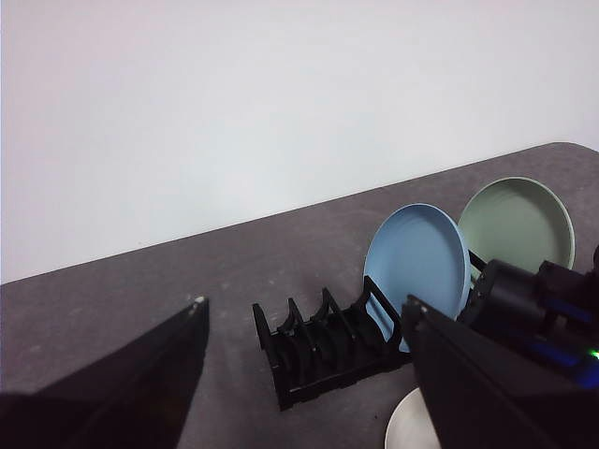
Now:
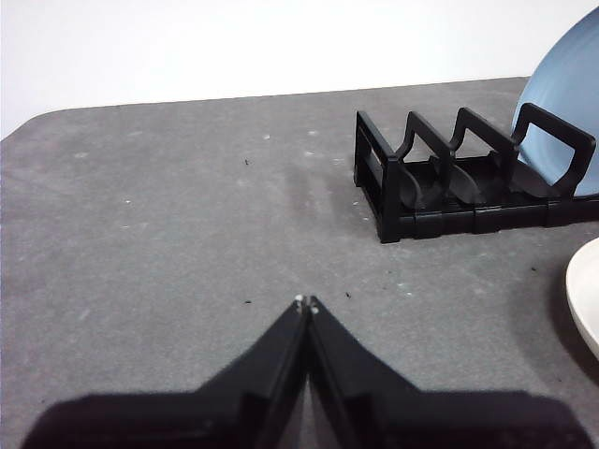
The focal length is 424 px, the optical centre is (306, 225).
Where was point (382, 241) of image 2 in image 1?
[281, 409]
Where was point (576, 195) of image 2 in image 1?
[399, 350]
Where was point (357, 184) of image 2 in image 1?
[261, 349]
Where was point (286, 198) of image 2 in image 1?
[211, 374]
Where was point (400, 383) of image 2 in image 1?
on the gripper
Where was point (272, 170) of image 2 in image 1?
hidden
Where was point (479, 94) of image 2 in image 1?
[351, 216]
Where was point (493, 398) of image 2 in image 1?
on the gripper
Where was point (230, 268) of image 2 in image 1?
out of view
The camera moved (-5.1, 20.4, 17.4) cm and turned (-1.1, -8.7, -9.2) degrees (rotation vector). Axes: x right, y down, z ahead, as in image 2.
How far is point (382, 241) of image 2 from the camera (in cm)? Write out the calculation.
In image 1: (281, 409)
Lens distortion: small
Corrected for the turn = (281, 409) rotated by (1.1, 8.7, 9.2) degrees = (317, 398)
Disparity in y = 398 - 241 = 157 px
Pixels from centre = 398 - 225 = 173 px
Depth = (focal length * move down - pixels from centre * move ahead) / disparity = (424 * 20.4 - 173 * 17.4) / 157 = (8649.6 - 3010.2) / 157 = 5639.4 / 157 = 35.9 cm
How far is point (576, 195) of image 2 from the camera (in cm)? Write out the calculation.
In image 1: (399, 350)
Lens distortion: small
Corrected for the turn = (399, 350) rotated by (1.1, 8.7, 9.2) degrees = (446, 365)
Disparity in y = 365 - 195 = 170 px
Pixels from centre = 365 - 225 = 140 px
Depth = (focal length * move down - pixels from centre * move ahead) / disparity = (424 * 20.4 - 140 * 17.4) / 170 = (8649.6 - 2436) / 170 = 6213.6 / 170 = 36.6 cm
